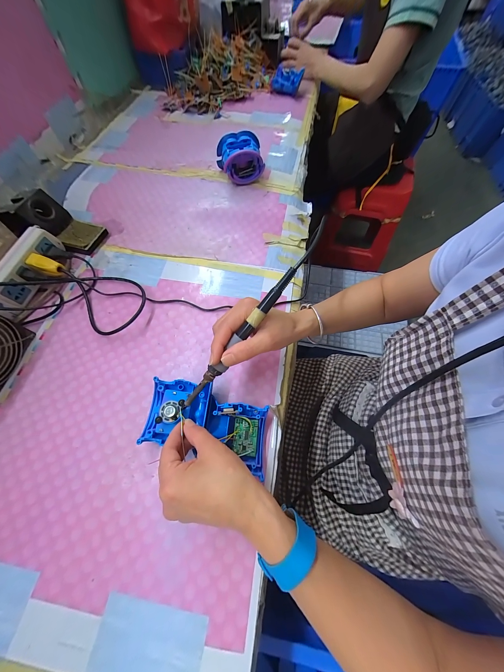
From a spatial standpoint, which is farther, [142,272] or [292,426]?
[292,426]

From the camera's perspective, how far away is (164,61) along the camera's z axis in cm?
61.6

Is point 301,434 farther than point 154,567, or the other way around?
point 301,434

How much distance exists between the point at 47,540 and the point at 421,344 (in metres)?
0.466

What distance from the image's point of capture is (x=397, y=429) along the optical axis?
0.220 metres

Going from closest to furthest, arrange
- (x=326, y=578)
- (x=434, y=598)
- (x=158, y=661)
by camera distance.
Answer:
(x=326, y=578)
(x=158, y=661)
(x=434, y=598)

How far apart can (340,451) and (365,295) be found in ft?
0.878

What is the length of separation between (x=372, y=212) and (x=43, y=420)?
1.238 meters

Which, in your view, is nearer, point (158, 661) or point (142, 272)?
point (158, 661)

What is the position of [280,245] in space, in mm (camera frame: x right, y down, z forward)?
(57, -183, 452)

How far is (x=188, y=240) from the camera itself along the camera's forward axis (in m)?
0.461

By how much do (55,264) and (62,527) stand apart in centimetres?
38.4

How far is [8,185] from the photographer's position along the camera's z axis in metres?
0.463

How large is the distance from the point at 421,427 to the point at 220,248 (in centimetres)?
41.8

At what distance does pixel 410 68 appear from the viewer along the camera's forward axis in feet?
1.999

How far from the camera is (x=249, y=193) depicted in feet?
1.586

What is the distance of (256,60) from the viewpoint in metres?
0.752

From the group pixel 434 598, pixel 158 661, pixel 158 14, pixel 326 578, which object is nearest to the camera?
pixel 326 578

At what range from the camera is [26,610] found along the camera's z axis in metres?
0.236

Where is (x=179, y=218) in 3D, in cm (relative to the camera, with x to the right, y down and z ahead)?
(-15.5, -25.1, 47.6)

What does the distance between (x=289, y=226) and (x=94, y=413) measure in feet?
1.568

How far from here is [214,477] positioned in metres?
0.199

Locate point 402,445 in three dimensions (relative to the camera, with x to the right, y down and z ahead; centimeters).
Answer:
(14.0, 10.2, 20.7)
